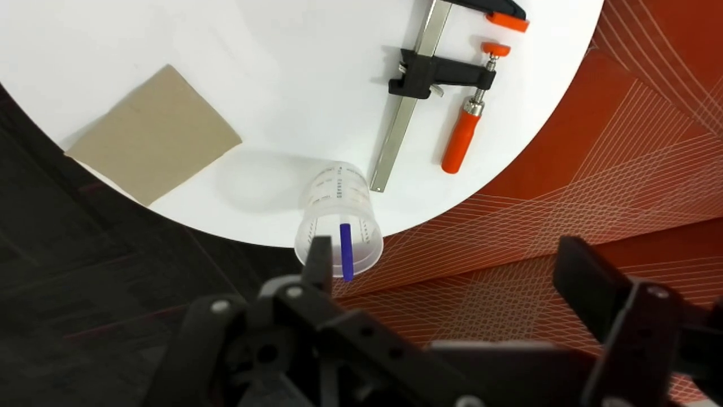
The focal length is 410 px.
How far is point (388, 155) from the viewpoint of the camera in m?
0.49

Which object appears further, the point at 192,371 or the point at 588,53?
the point at 588,53

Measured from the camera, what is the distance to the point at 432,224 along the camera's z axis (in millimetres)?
961

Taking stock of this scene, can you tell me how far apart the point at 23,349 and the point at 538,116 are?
2.40 metres

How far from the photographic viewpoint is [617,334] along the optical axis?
9.0 centimetres

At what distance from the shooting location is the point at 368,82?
437 millimetres

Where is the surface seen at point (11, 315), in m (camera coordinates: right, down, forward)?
(-1.491, 0.462, 1.748)

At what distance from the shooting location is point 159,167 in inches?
18.91

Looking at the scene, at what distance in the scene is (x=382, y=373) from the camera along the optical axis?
3.14 inches

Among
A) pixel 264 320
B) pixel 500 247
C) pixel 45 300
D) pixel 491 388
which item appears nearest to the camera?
pixel 491 388

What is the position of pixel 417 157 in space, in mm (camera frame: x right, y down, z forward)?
(63, -58, 506)

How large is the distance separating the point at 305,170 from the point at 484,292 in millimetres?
679

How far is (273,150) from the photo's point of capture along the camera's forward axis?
0.48 m

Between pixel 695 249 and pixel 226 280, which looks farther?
pixel 226 280

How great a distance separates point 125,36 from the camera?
39.2 cm

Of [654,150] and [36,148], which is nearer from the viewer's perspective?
[654,150]

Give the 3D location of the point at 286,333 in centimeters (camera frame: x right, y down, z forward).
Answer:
(-2.2, 3.5, 11.3)

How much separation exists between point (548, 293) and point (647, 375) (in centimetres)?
98.6

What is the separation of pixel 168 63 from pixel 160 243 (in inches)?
51.82

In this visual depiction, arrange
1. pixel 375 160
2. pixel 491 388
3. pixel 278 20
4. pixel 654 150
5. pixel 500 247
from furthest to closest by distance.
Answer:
1. pixel 500 247
2. pixel 654 150
3. pixel 375 160
4. pixel 278 20
5. pixel 491 388

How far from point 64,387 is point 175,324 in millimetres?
844

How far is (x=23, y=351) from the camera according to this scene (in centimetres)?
191.5

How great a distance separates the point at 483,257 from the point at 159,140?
31.66 inches
